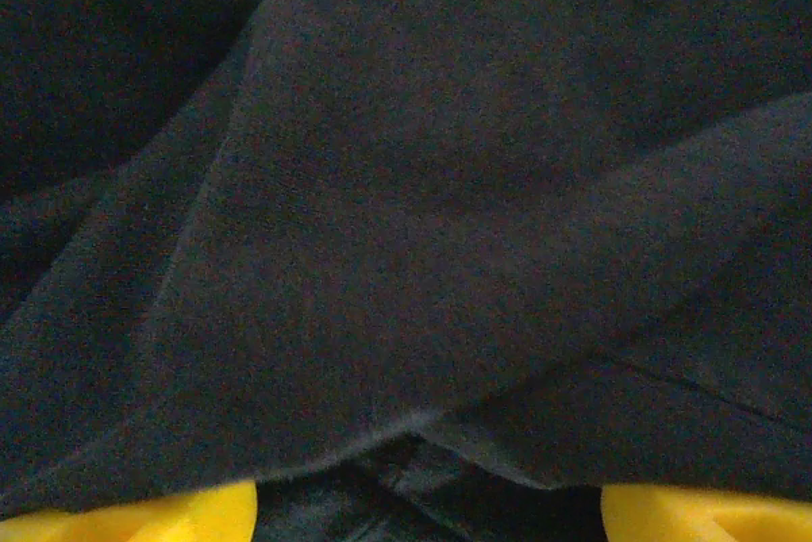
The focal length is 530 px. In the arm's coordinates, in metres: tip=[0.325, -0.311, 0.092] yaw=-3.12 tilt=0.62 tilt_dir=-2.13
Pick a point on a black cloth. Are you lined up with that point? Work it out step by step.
Black cloth: pixel (520, 212)
Spot straight below the gripper: (413, 469)
Offset right in the picture ≈ 0.015 m
Offset up in the picture ≈ 0.048 m
Picture right, in the arm's axes = (cos(yaw), sin(yaw)) = (cos(-3.12), sin(-3.12)) = (-1.000, -0.022)
Picture up, in the arm's axes = (-sin(yaw), cos(yaw)) = (0.022, -1.000)
Move = offset right * picture right + offset up * picture up = 0.015 * (-1.000, -0.022) + 0.048 * (0.022, -1.000) = (-0.014, -0.048) m
Goal = tip + move = (0.325, -0.311) + (-0.014, -0.048) = (0.311, -0.359) m
Distance to move = sqrt((-0.014)^2 + (-0.048)^2) = 0.050 m
Lined up (within 0.02 m)? 0.050 >= 0.02, so no
